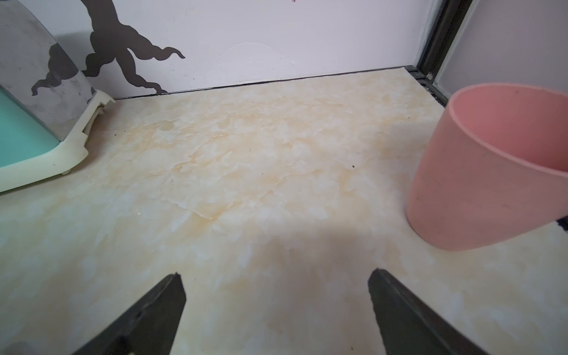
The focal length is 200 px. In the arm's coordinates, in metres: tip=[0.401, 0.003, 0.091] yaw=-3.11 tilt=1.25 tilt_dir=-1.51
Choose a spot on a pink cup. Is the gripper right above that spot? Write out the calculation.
Pink cup: pixel (490, 189)
Spot straight below the gripper: (287, 319)
Error right in the picture ≈ 0.119 m
Error up in the picture ≈ 0.040 m
Picture right, in the arm's axes = (cos(yaw), sin(yaw)) = (cos(-3.11), sin(-3.11)) = (-1.000, -0.032)
Picture up, in the arm's axes = (-sin(yaw), cos(yaw)) = (0.032, -1.000)
Move = error right * picture right + error up * picture up = 0.119 * (-1.000, -0.032) + 0.040 * (0.032, -1.000) = (-0.118, -0.044) m
New position = tip + move = (0.401, 0.003) + (-0.118, -0.044) = (0.283, -0.041) m
Length of the move = sqrt((-0.118)^2 + (-0.044)^2) = 0.126 m
Lined up (within 0.02 m)? 0.126 >= 0.02, so no
